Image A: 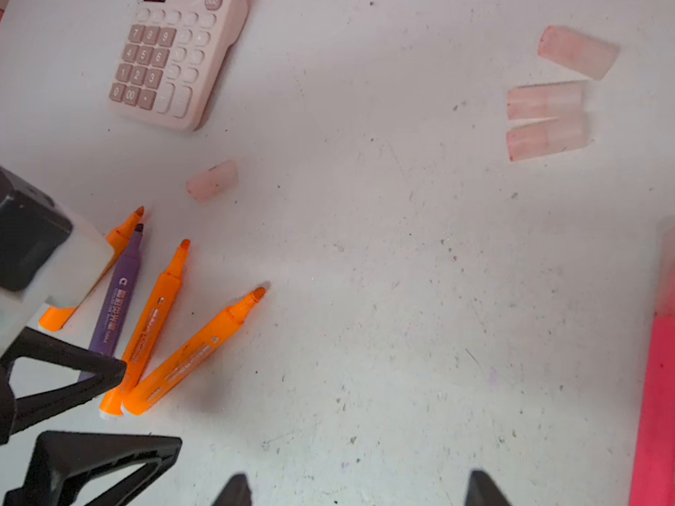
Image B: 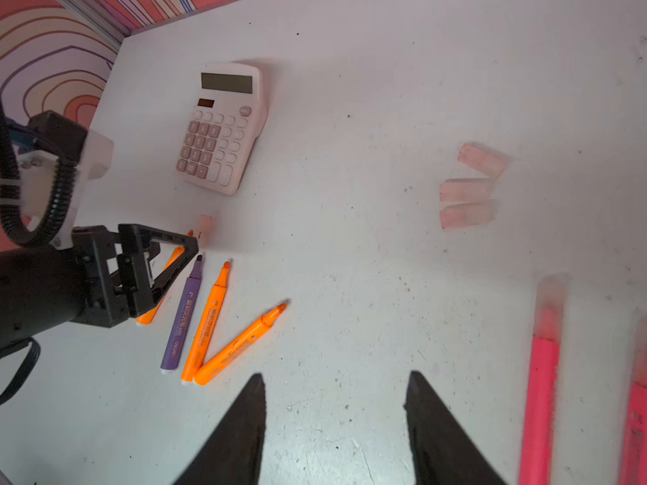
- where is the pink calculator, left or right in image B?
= left
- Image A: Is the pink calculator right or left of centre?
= left
